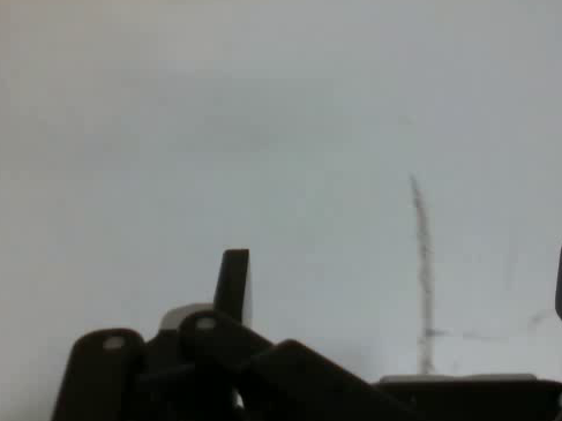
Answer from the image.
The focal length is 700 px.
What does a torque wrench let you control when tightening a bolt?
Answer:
How much turning force is applied
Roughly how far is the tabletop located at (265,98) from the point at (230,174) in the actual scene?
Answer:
4.2 cm
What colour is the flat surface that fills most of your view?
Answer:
White or pale grey
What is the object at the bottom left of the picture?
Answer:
It is part of your own gripper, with jointed finger linkages.
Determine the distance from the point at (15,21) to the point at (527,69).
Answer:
24.6 cm
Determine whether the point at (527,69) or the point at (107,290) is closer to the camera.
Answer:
the point at (107,290)
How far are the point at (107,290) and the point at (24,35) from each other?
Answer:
12.9 cm
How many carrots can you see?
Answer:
None
